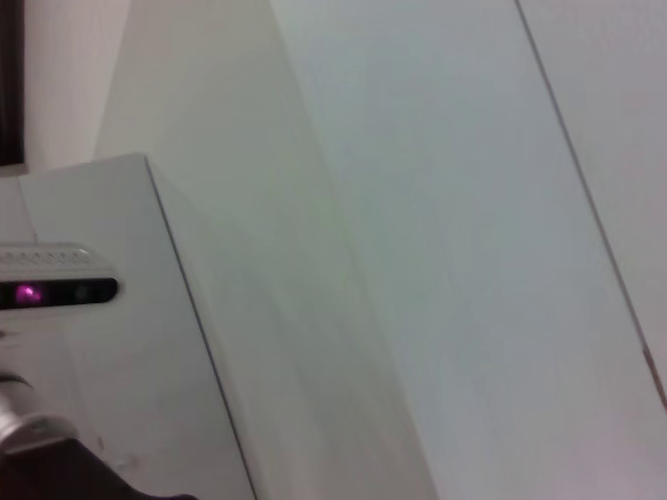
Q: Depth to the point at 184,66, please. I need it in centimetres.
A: 159.1 cm
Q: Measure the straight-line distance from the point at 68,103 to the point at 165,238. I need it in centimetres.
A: 106.5 cm
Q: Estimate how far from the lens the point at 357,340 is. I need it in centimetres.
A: 115.5 cm
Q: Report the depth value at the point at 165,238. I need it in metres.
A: 1.999 m
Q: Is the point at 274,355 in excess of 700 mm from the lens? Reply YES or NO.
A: YES
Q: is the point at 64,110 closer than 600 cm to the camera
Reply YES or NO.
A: YES
